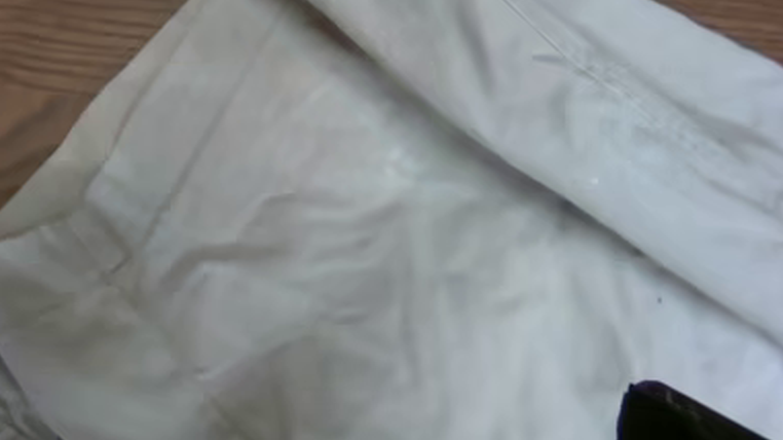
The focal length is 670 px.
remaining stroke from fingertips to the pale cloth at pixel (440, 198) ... 157 millimetres
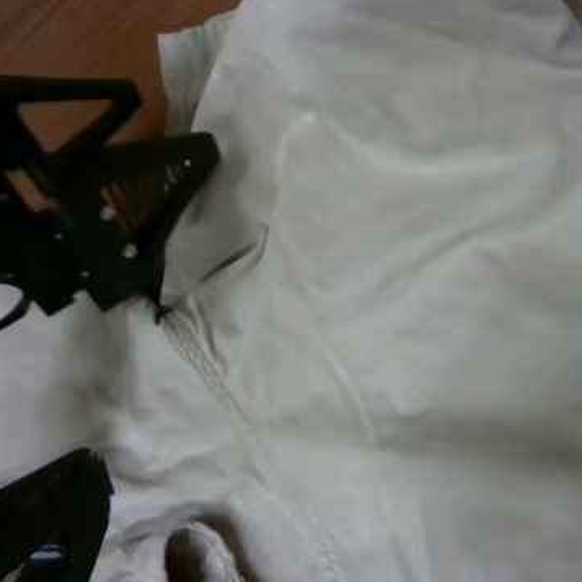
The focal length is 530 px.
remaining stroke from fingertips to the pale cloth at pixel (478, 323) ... 133 millimetres
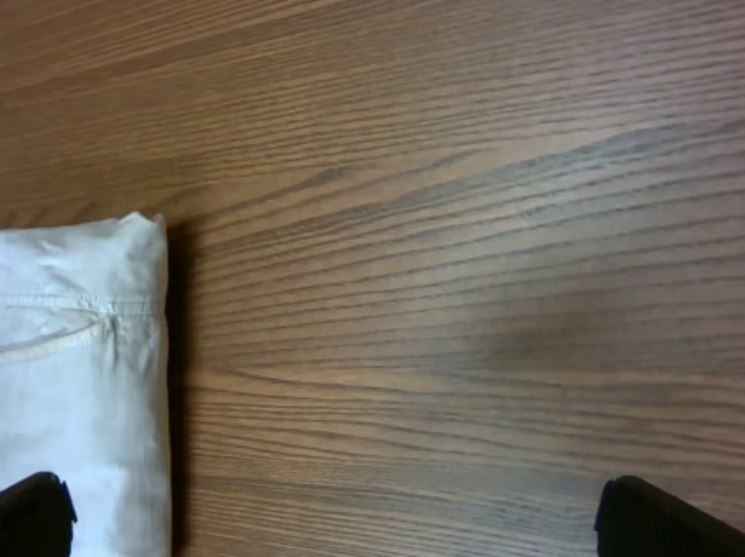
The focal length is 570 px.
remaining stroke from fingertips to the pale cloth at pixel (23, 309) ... 228 millimetres
